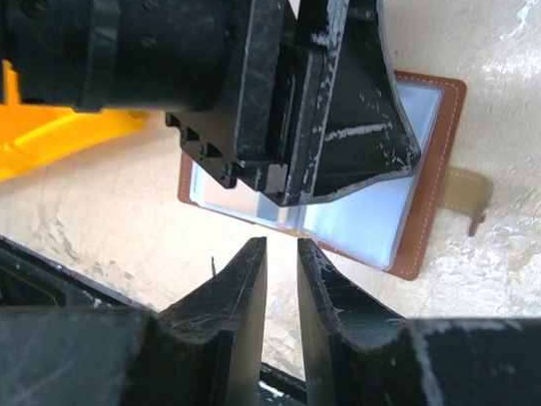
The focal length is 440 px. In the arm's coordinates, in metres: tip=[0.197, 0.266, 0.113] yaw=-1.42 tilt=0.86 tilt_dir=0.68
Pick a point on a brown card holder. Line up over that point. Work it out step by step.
Brown card holder: at (466, 203)
Where the gripper would land: (376, 207)
Offset right in the picture ≈ 0.046 m
Offset up in the picture ≈ 0.005 m
Picture right, in the arm's axes = (cos(yaw), sin(yaw)) = (cos(-1.42), sin(-1.42)) = (0.150, -0.989)
Picture up, in the arm's axes = (-sin(yaw), cos(yaw)) = (0.989, 0.150)
Move = offset right * picture right + offset up * picture up = 0.046 * (0.150, -0.989) + 0.005 * (0.989, 0.150) = (0.012, -0.045) m
New position = tip + move = (0.197, 0.266) + (0.012, -0.045) = (0.209, 0.221) m
Length of the move = sqrt(0.012^2 + (-0.045)^2) = 0.047 m
Already lined up (within 0.02 m)? 0.047 >= 0.02, so no
